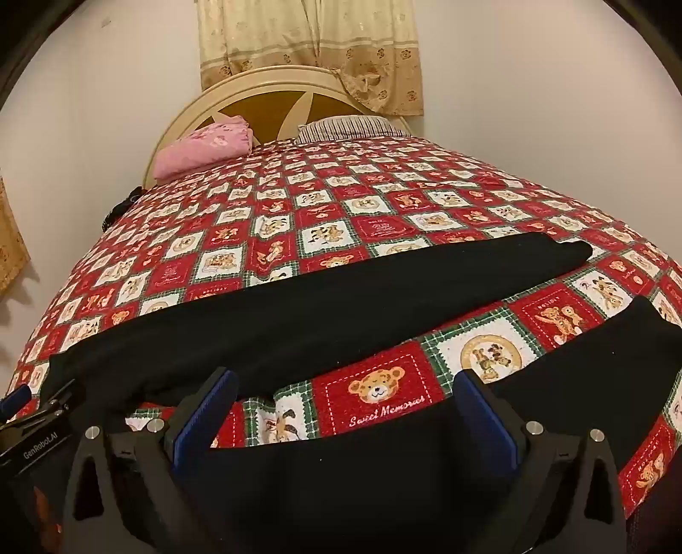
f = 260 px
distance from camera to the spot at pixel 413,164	75.1 centimetres
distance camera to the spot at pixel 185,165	107.8 centimetres
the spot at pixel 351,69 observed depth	126.9 centimetres
